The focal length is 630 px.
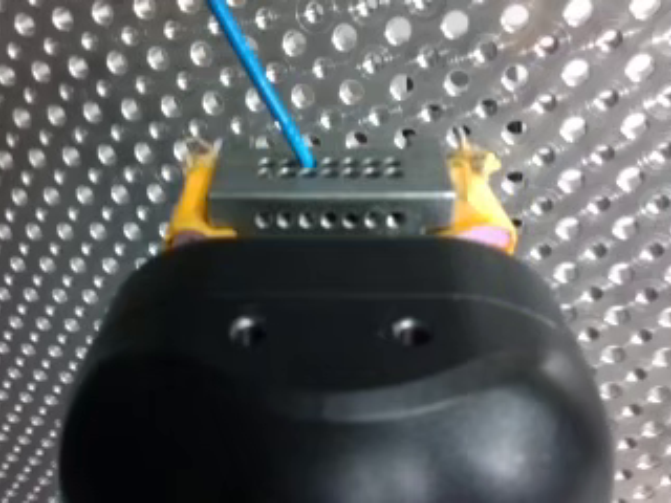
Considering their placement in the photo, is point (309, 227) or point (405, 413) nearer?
point (405, 413)

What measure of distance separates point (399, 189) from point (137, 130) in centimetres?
19.4

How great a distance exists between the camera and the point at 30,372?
387mm

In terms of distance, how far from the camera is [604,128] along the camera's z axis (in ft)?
0.75

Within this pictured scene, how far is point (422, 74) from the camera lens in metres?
0.24

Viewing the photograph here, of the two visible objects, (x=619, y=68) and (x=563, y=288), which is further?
(x=563, y=288)

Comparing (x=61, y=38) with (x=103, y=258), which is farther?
(x=103, y=258)

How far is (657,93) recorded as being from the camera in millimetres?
220

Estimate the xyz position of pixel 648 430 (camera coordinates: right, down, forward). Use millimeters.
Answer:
(141, 81, 290)

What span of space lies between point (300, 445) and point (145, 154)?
0.24 meters

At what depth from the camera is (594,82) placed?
22.3 centimetres

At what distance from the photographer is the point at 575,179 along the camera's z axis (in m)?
0.24

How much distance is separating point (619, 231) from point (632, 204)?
12mm

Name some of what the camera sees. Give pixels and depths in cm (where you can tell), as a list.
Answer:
- connector (330,198): 11.8 cm
- perforated table (22,158): 30.4 cm
- blue cable (267,89)

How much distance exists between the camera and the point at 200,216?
12.2 centimetres

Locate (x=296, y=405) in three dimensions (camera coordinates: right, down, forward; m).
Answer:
(-0.004, 0.017, 0.068)

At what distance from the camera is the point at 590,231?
250mm

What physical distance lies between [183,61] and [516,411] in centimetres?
22.5
